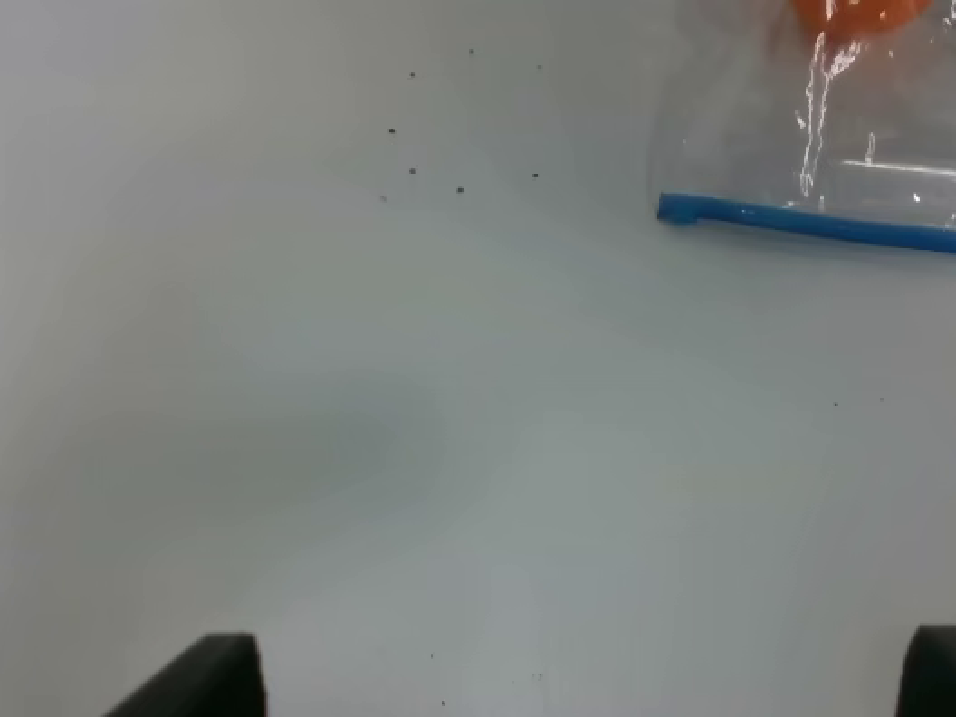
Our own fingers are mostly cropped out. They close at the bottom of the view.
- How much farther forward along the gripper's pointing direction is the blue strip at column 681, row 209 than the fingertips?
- 37.7cm
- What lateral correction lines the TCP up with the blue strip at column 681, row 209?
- Right: 5.5cm
